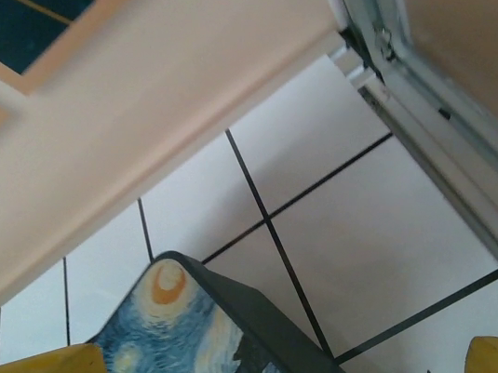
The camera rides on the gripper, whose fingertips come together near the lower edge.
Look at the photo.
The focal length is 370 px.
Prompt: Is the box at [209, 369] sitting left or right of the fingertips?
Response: left

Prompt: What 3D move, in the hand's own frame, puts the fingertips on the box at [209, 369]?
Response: 2.6 centimeters to the left, 3.8 centimeters down and 3.1 centimeters forward

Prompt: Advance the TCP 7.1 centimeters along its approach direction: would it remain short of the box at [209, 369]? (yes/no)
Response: no

